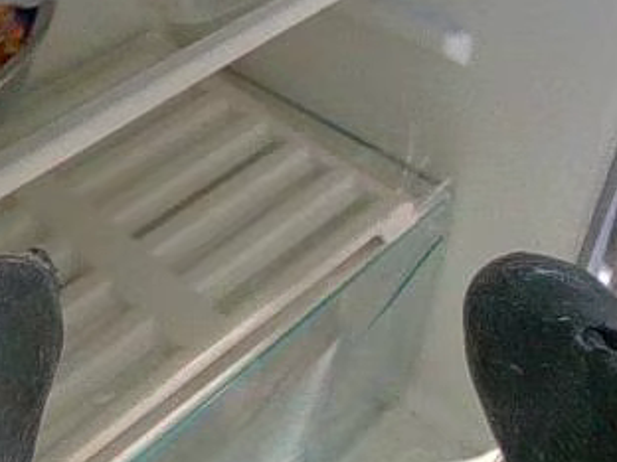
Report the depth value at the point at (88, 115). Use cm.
26.6
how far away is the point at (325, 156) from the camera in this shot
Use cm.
48.2
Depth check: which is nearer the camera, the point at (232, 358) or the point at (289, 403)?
point at (232, 358)
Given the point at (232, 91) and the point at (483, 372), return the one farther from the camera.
point at (232, 91)
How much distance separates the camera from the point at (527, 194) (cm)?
46.8
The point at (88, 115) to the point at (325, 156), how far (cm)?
23.2
